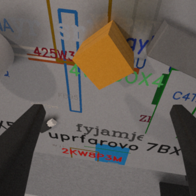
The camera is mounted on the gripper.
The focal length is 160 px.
> How far does the block at x=193, y=56 lie from the point of view of this shot?
1) 0.162 meters
2) 0.112 meters
3) 0.077 meters
4) 0.235 meters
1
> Which has the larger distance to the camera, the plug at x=48, y=125 or the spot at pixel x=142, y=84?
1) the spot at pixel x=142, y=84
2) the plug at x=48, y=125
2
> Distance of the cube at x=105, y=56 from the lens?
1) 0.152 meters
2) 0.654 meters
3) 0.315 meters
1
> How much depth separates the spot at pixel x=11, y=49 from the spot at pixel x=170, y=194?
1) 2.125 meters
2) 1.367 meters
1
> please estimate depth for the spot at pixel x=113, y=103
1) 0.174 meters
2) 0.119 meters
3) 0.254 meters
3
> please estimate depth for the spot at pixel x=20, y=50
1) 0.123 meters
2) 0.069 meters
3) 0.039 meters
4) 0.218 meters
4
> what is distance between the cube at x=105, y=56 and the plug at x=48, y=125
1) 0.107 meters
2) 0.055 meters
3) 0.395 meters
4) 0.205 meters
4
